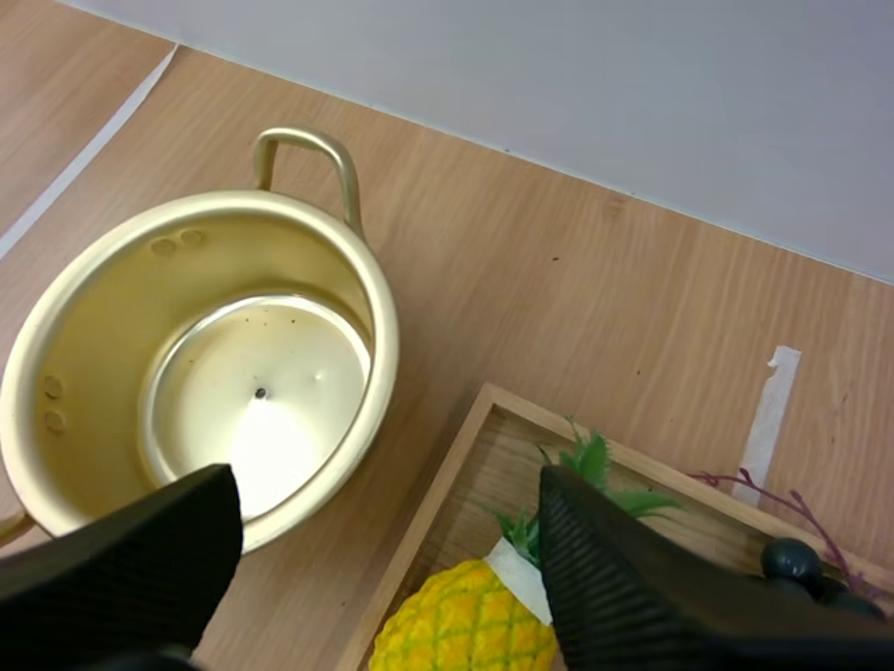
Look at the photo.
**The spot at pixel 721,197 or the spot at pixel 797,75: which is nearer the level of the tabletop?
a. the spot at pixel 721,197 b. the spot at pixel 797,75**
a

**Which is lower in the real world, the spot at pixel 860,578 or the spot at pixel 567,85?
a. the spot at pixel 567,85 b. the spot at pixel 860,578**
b

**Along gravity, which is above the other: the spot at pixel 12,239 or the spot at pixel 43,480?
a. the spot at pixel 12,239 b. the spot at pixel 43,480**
b

